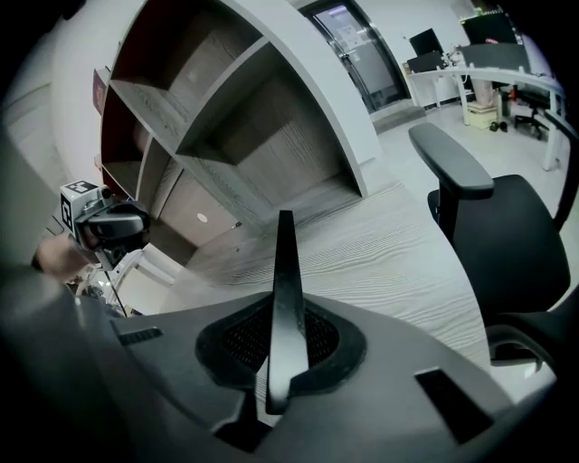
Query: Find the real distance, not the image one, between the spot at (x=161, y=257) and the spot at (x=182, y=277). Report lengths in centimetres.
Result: 25.4
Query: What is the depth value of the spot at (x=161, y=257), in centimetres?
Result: 66.0
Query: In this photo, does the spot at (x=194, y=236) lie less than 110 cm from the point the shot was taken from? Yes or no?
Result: yes
